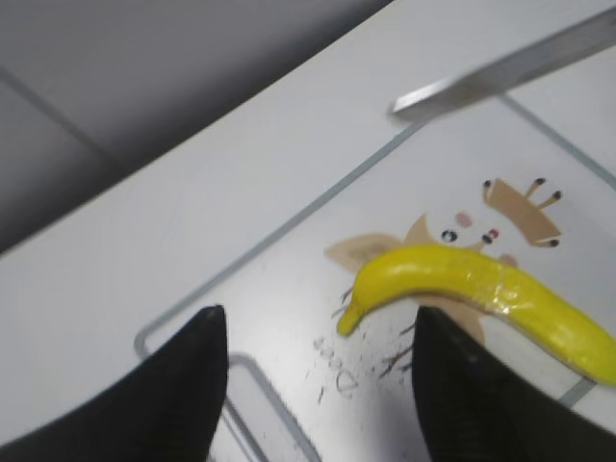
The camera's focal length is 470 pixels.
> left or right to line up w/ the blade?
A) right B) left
A
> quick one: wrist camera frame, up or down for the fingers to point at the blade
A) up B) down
A
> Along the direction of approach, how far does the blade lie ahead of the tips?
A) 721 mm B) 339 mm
B
